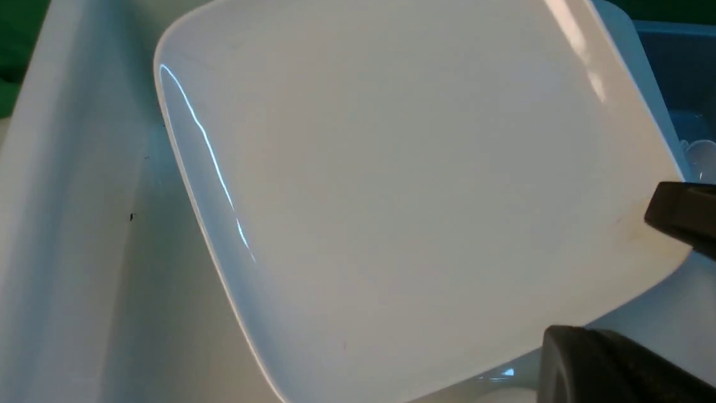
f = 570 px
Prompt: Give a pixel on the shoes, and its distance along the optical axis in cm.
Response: no shoes in view

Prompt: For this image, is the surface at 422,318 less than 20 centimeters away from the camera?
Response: no

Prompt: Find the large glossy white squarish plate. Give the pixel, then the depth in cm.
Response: 406,202, 31.1 centimeters

